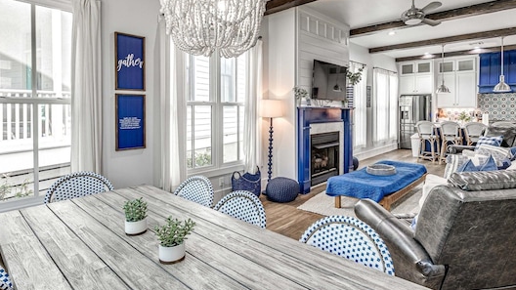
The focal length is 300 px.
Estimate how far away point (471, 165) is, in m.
2.70
